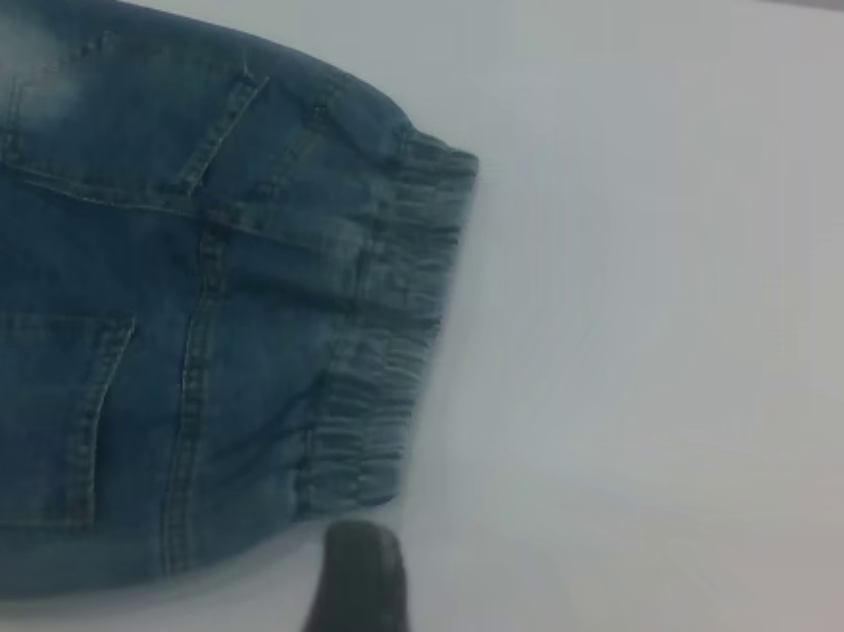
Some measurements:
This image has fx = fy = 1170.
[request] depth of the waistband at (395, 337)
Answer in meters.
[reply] Approximately 0.530 m
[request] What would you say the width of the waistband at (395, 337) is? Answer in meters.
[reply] Approximately 0.041 m
